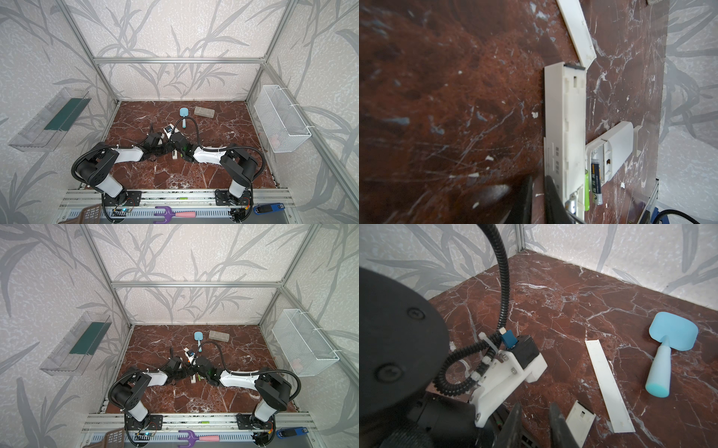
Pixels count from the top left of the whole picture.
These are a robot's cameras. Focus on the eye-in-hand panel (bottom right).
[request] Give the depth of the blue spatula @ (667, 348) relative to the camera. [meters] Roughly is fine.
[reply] 0.23 meters
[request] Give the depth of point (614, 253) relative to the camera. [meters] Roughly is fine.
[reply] 0.40 meters
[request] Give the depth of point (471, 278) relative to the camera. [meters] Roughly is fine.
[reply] 0.46 meters
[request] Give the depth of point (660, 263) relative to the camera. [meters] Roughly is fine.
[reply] 0.35 meters
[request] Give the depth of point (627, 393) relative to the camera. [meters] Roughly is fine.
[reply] 0.21 meters
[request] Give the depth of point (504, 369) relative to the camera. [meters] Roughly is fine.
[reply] 0.14 meters
